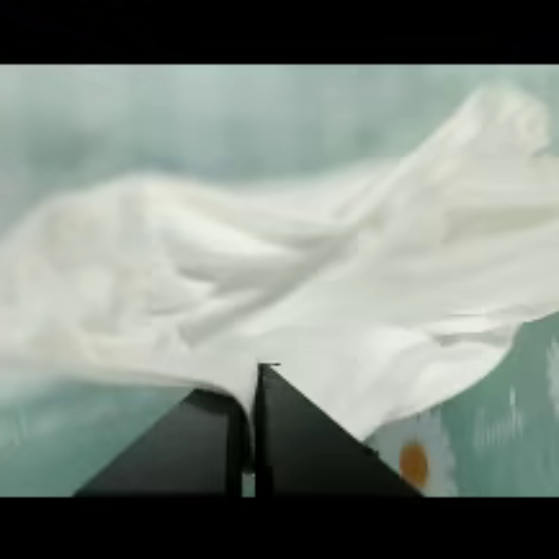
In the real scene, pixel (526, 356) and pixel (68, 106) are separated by twenty-two inches, point to point.
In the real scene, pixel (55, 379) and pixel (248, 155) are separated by nine inches, point to point.
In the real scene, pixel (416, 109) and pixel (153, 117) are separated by twelve inches, point to point.
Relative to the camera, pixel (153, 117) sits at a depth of seventeen inches.
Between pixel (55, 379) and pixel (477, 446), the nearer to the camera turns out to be pixel (55, 379).
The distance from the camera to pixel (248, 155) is nineteen inches.
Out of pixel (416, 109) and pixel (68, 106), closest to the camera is pixel (68, 106).
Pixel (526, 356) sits twenty-eight inches from the camera.
